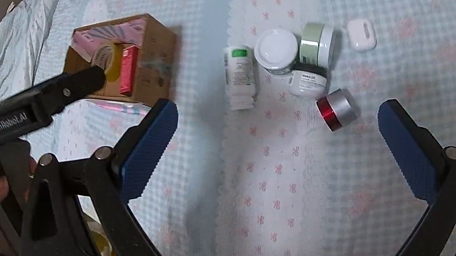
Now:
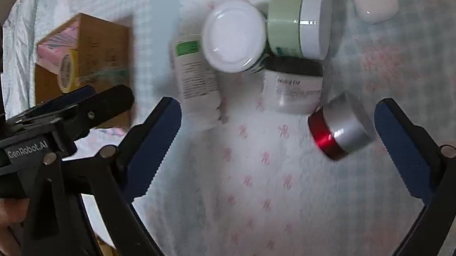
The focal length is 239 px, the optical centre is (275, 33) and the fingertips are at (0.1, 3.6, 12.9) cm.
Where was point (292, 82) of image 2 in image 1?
[311, 77]
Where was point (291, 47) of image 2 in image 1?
[312, 58]
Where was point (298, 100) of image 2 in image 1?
[313, 89]
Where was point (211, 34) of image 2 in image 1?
[261, 45]
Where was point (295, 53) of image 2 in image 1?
[313, 62]
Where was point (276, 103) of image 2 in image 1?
[298, 90]
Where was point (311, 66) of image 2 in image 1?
[321, 71]
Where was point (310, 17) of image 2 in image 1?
[325, 42]
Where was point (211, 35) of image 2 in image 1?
[262, 46]
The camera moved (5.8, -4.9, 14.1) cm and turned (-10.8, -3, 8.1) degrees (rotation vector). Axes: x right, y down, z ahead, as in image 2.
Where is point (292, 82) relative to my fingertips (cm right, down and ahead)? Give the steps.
Same point in image 1: (311, 77)
Lens distortion: small
Without the rotation = (311, 77) rotated by (10.8, 3, -8.1) degrees = (326, 25)
Shift in y = 25 - 82 = -57 px
Pixels from centre = 25 - 33 = -8 px
Depth = (focal length * move down - pixels from centre * move ahead) / shift = (239 * (-4.9) - (-8) * 14.1) / (-57) = (-1171.1 - (-112.8)) / (-57) = -1058.3 / (-57) = 18.6 cm
Right of the camera = (x - centre x) * depth / focal length = (292 - 275) * 18.6 / 239 = 1.3 cm
Down from the camera = (y - centre y) * depth / focal length = (82 - 33) * 18.6 / 239 = 3.8 cm
From the fingertips = (right, down, depth) - fingertips = (1.3, 3.8, 18.6) - (0.1, 3.6, 12.9) = (1.2, 0.2, 5.7) cm
Would closing now pinch that exact spot? no
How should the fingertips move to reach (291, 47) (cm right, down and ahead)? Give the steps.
Same point in image 1: (312, 58)
Lens distortion: small
Without the rotation = (312, 58) rotated by (10.8, 3, -8.1) degrees = (325, 7)
Shift in y = 7 - 47 = -40 px
Pixels from centre = 7 - 33 = -26 px
Depth = (focal length * move down - pixels from centre * move ahead) / shift = (239 * (-4.9) - (-26) * 14.1) / (-40) = (-1171.1 - (-366.6)) / (-40) = -804.5 / (-40) = 20.1 cm
Right of the camera = (x - centre x) * depth / focal length = (291 - 275) * 20.1 / 239 = 1.3 cm
Down from the camera = (y - centre y) * depth / focal length = (47 - 33) * 20.1 / 239 = 1.2 cm
From the fingertips = (right, down, depth) - fingertips = (1.3, 1.2, 20.1) - (0.1, 3.6, 12.9) = (1.2, -2.4, 7.2) cm
Would closing now pinch that exact spot? no
